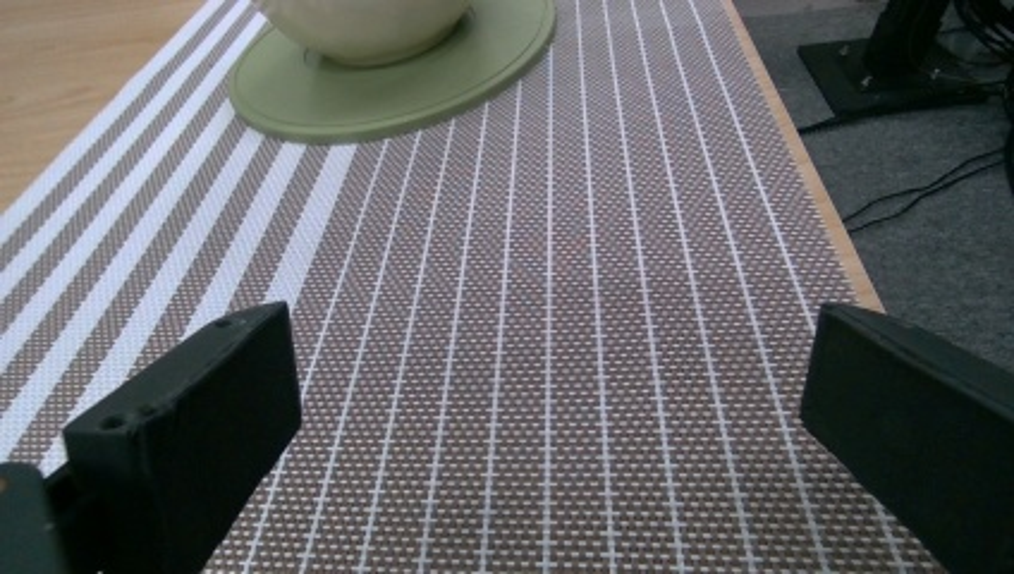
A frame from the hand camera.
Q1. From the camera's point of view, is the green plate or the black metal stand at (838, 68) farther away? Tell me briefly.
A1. The black metal stand, by depth.

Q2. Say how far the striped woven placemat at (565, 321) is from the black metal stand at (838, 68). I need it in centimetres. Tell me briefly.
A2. Best guess: 148.1 cm.

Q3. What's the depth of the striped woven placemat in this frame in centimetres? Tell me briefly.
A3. Roughly 13.8 cm.

